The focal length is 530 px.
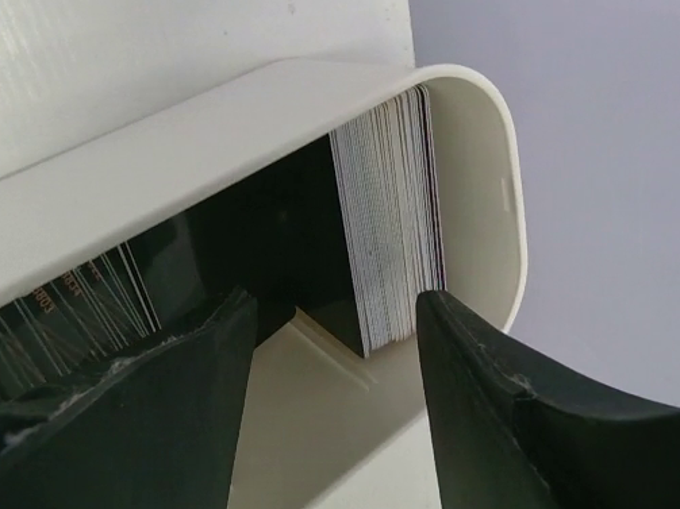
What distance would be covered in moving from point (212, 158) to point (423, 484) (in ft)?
0.955

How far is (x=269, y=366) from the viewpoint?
19.6 cm

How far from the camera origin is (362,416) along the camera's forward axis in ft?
0.555

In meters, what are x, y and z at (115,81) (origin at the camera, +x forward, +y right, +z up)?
(0.157, -0.068, 0.052)

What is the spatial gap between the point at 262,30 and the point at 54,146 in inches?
3.02

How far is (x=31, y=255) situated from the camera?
0.097 metres

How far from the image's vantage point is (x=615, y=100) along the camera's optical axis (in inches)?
7.91

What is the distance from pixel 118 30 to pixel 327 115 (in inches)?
3.18

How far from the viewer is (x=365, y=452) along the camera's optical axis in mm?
159

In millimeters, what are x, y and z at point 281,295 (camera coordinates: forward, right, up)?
(202, -22, -15)

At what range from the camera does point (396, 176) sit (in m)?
0.160

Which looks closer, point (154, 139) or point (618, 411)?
point (618, 411)

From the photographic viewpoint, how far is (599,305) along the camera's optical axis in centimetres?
25.0

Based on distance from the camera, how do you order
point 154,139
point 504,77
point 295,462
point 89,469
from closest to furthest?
point 89,469
point 154,139
point 295,462
point 504,77

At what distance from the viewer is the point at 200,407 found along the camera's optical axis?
0.093 m

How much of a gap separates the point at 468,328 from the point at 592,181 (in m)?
0.151

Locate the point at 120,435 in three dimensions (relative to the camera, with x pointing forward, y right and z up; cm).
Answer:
(6.2, -2.5, -2.1)

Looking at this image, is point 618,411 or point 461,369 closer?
point 618,411

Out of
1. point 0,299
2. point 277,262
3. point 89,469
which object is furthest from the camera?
point 277,262

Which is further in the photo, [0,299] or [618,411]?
[0,299]

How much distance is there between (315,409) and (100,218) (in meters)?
0.101

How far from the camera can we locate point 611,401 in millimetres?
67

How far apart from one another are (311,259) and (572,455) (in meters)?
0.134
